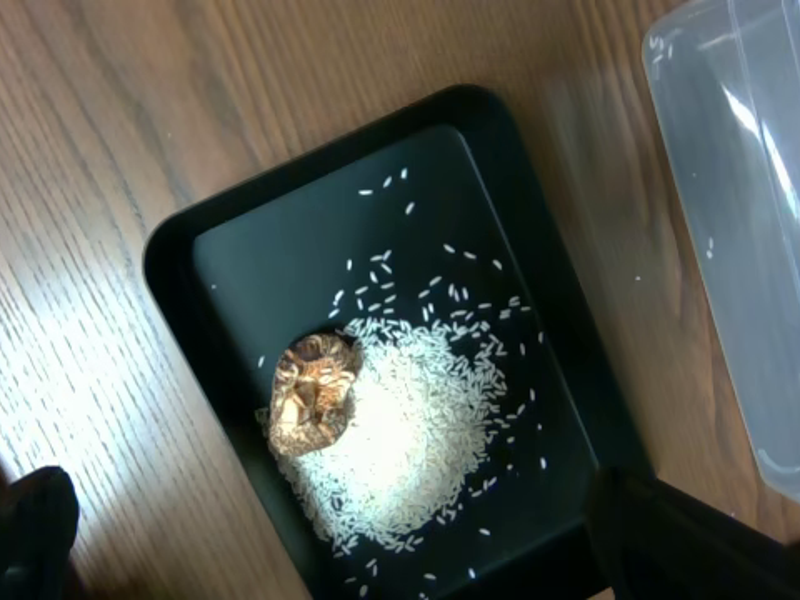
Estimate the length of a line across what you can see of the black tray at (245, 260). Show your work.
True size ≈ 19.4 cm
Edges: (245, 468), (586, 310)
Apparent size = √((586 - 245)² + (468 - 310)²) = 376 px
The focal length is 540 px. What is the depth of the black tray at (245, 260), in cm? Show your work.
Distance = focal length × true size / apparent size = 540 × 19.4 / 376 = 27.9 cm
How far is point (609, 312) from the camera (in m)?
0.313
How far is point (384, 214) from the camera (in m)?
0.290
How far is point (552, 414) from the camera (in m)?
0.313
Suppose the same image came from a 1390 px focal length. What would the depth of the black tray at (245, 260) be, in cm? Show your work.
Distance = focal length × true size / apparent size = 1390 × 19.4 / 376 = 71.7 cm
